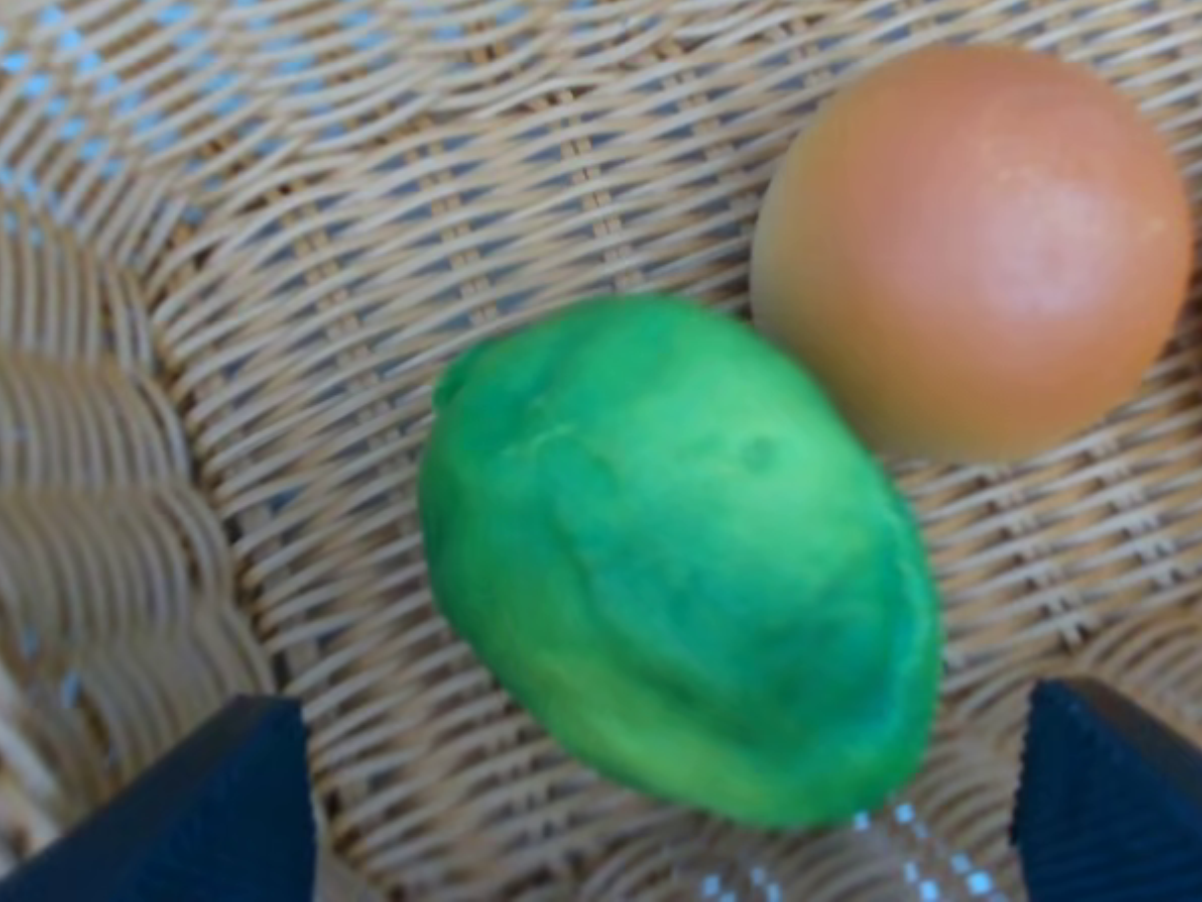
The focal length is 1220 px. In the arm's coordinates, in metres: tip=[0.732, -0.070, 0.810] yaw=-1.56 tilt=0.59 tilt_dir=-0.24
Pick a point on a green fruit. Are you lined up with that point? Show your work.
Green fruit: pixel (678, 559)
Spot straight below the gripper: (636, 712)
Error right in the image: about 0.004 m
Error up in the image: about 0.017 m
Image right, in the arm's axes = (cos(yaw), sin(yaw)) = (cos(-1.56), sin(-1.56)) = (0.011, -1.000)
Image up, in the arm's axes = (-sin(yaw), cos(yaw)) = (1.000, 0.011)
Move = error right * image right + error up * image up = 0.004 * (0.011, -1.000) + 0.017 * (1.000, 0.011) = (0.017, -0.004) m
Target = tip + move = (0.732, -0.070) + (0.017, -0.004) = (0.749, -0.074) m
Length of the move = sqrt(0.017^2 + (-0.004)^2) = 0.017 m
Lined up (within 0.02 m)? 0.017 < 0.02, so yes
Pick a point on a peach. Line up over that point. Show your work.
Peach: pixel (973, 247)
Spot straight below the gripper: (636, 712)
Error right in the image: about 0.050 m
Error up in the image: about 0.061 m
Image right, in the arm's axes = (cos(yaw), sin(yaw)) = (cos(-1.56), sin(-1.56)) = (0.011, -1.000)
Image up, in the arm's axes = (-sin(yaw), cos(yaw)) = (1.000, 0.011)
Move = error right * image right + error up * image up = 0.050 * (0.011, -1.000) + 0.061 * (1.000, 0.011) = (0.062, -0.049) m
Target = tip + move = (0.732, -0.070) + (0.062, -0.049) = (0.794, -0.119) m
Length of the move = sqrt(0.062^2 + (-0.049)^2) = 0.079 m
Lined up to begin with (within 0.02 m)? 0.079 >= 0.02, so no
